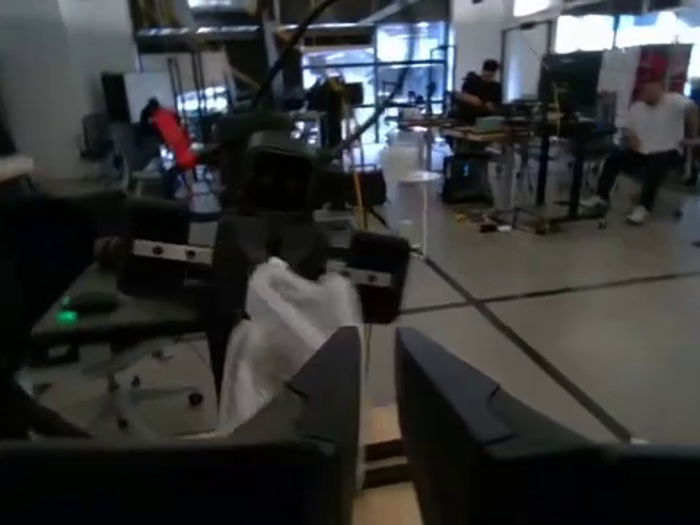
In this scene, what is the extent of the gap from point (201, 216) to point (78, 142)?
5113mm

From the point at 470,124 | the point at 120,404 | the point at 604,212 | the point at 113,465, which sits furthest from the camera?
the point at 470,124

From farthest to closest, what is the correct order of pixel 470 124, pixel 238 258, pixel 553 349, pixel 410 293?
pixel 470 124, pixel 410 293, pixel 553 349, pixel 238 258

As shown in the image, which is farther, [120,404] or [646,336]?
[646,336]

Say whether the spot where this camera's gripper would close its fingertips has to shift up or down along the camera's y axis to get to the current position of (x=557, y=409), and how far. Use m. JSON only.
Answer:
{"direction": "down", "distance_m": 0.644}

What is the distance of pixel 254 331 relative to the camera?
0.634 ft

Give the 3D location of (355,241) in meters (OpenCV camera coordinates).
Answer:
(0.003, -0.015, 0.329)

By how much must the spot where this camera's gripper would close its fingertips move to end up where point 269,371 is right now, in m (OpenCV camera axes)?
(-0.039, 0.025, 0.079)

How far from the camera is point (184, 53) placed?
485.5 cm

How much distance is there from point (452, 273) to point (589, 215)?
1935 millimetres

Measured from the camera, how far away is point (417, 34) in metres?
5.404

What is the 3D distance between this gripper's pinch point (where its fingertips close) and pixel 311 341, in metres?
0.074

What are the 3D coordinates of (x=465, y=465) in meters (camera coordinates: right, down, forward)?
(0.016, 0.028, 0.064)

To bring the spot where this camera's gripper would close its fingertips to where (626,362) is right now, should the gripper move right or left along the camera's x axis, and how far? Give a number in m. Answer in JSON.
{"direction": "right", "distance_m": 1.425}

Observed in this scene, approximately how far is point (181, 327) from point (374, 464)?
0.524 m

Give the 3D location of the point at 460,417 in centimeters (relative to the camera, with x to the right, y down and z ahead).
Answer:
(1.5, 2.1, 6.6)

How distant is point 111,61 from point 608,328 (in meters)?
5.191

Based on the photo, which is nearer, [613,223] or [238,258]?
[238,258]

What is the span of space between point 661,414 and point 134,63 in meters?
5.425

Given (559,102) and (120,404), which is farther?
(559,102)

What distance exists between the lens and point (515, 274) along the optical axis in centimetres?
360.3

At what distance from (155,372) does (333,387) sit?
245.7 centimetres

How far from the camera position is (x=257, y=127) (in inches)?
14.35

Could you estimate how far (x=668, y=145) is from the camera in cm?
431.0

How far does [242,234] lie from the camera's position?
287 millimetres

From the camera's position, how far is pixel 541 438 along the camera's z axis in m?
0.060

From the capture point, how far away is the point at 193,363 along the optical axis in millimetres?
2347
